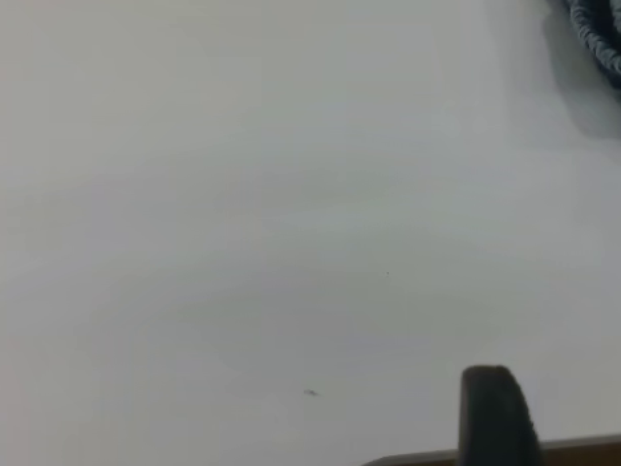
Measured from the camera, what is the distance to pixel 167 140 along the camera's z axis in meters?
0.41

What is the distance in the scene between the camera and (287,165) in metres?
0.41

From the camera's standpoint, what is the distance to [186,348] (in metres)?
0.38

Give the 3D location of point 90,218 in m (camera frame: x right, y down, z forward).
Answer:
(-0.105, -0.007, 0.400)

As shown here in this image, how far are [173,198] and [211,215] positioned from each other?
0.02m

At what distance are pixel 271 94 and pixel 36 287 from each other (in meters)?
0.15

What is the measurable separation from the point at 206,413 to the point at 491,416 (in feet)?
0.92

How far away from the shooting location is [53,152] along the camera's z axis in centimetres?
41.1

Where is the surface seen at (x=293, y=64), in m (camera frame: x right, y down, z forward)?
(-0.009, -0.089, 0.432)

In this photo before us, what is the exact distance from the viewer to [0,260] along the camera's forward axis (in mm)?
393

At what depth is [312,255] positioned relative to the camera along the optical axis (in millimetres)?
399

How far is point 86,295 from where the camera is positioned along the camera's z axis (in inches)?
15.29

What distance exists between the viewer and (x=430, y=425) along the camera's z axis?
37.0 cm

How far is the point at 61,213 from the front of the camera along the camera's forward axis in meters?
0.40

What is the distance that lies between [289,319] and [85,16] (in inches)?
7.64

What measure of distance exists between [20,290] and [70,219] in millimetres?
40

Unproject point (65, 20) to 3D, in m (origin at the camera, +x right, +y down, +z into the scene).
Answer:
(-0.127, -0.111, 0.435)

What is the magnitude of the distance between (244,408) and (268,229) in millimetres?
88
